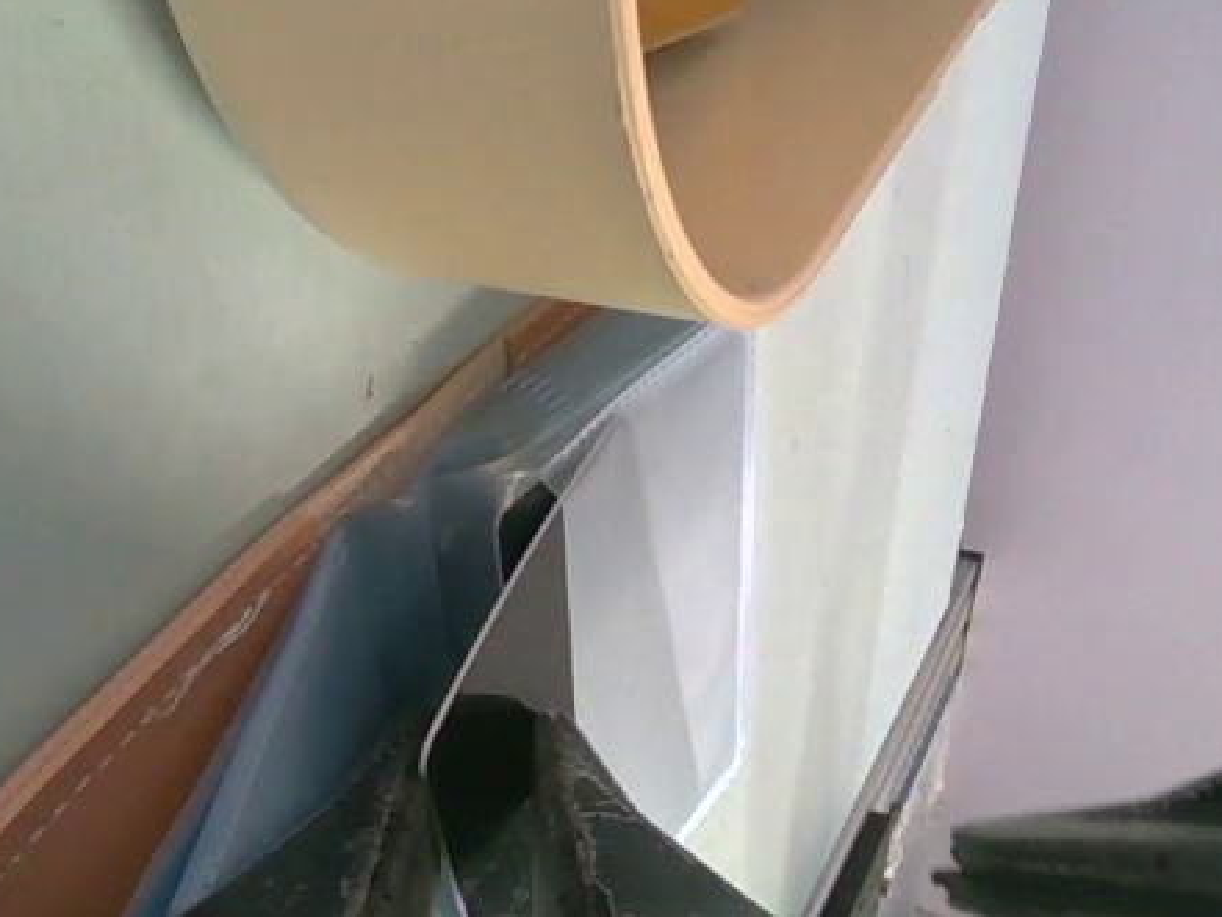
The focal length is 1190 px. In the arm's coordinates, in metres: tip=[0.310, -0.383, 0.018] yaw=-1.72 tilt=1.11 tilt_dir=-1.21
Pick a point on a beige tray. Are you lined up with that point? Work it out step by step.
Beige tray: at (419, 90)
Spot straight below the gripper: (409, 713)
Offset right in the image ≈ -0.038 m
Offset up in the image ≈ 0.075 m
Image right, in the arm's axes = (cos(yaw), sin(yaw)) = (cos(-1.72), sin(-1.72)) = (-0.149, -0.989)
Image up, in the arm's axes = (-sin(yaw), cos(yaw)) = (0.989, -0.149)
Move = offset right × image right + offset up × image up = -0.038 × (-0.149, -0.989) + 0.075 × (0.989, -0.149) = (0.080, 0.026) m
New position = tip + move = (0.310, -0.383) + (0.080, 0.026) = (0.390, -0.357) m
Length of the move = √(0.080² + 0.026²) = 0.084 m
Lined up (within 0.02 m)? 0.084 ≥ 0.02, so no
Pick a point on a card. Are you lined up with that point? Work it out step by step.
Card: at (527, 619)
Spot straight below the gripper: (409, 713)
Offset right in the image ≈ -0.001 m
Offset up in the image ≈ 0.017 m
Image right, in the arm's axes = (cos(yaw), sin(yaw)) = (cos(-1.72), sin(-1.72)) = (-0.149, -0.989)
Image up, in the arm's axes = (-sin(yaw), cos(yaw)) = (0.989, -0.149)
Move = offset right × image right + offset up × image up = -0.001 × (-0.149, -0.989) + 0.017 × (0.989, -0.149) = (0.017, -0.002) m
New position = tip + move = (0.310, -0.383) + (0.017, -0.002) = (0.327, -0.385) m
Length of the move = √(0.017² + (-0.002)²) = 0.017 m
Lined up (within 0.02 m)? 0.017 < 0.02, so yes
